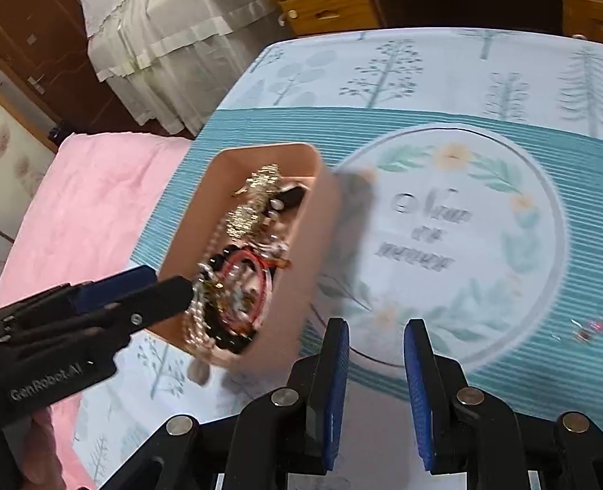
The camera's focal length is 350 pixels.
Can you tell how far the surface at x=387, y=12 is from the camera? Tell me briefly. -> About 78cm from the camera.
The surface at x=497, y=103 nearer to the lens than the surface at x=453, y=406? -> no
Does the camera see the surface at x=290, y=311 from a shorter distance than the surface at x=133, y=26? -> yes
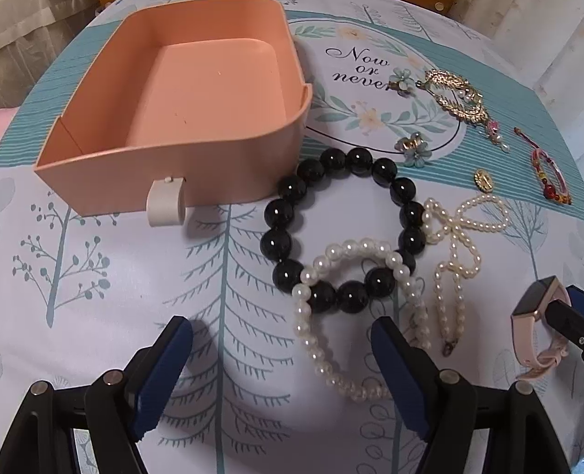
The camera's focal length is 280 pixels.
Can you tell how far the surface at x=338, y=11 is from the camera? Tell me briefly. -> About 26cm from the camera.
The surface at x=299, y=209 nearer to the lens than the surface at x=258, y=41? -> yes
Does the camera see the surface at x=221, y=161 from a shorter distance than the surface at x=355, y=159? -> yes
